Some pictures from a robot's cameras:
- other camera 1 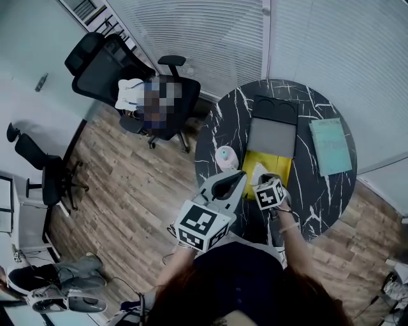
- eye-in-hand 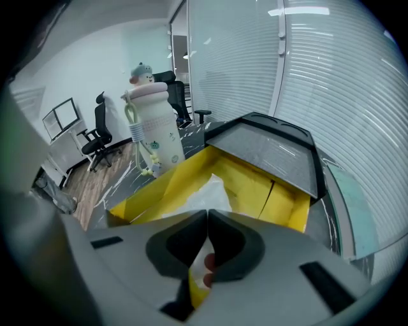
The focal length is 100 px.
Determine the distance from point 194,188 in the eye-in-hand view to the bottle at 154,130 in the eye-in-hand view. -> About 11.4cm
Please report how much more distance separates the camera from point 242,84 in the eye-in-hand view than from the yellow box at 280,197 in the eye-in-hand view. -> About 36.8cm
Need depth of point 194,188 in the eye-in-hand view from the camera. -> About 16.6cm
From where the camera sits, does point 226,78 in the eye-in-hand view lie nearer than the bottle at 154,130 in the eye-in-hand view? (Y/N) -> N
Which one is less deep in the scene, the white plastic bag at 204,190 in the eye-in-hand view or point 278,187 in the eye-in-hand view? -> The white plastic bag at 204,190 in the eye-in-hand view
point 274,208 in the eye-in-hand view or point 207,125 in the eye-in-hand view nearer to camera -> Point 274,208 in the eye-in-hand view
